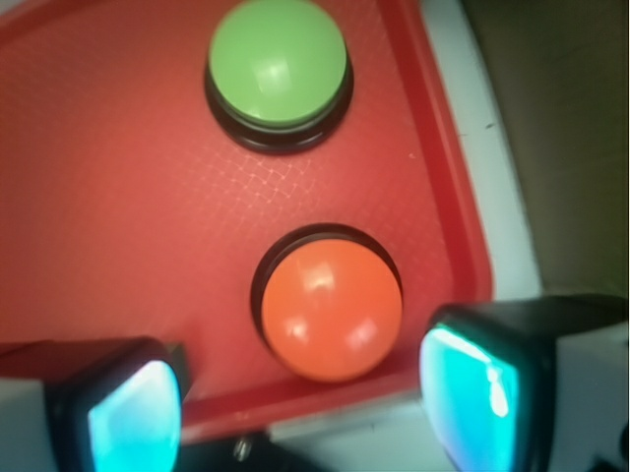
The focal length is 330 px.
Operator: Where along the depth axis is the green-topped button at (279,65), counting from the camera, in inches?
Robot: 6.3in
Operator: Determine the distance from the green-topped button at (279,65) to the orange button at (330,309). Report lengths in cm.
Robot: 12.5cm
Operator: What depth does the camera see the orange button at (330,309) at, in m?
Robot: 0.161m
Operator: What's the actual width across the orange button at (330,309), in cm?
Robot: 7.1cm
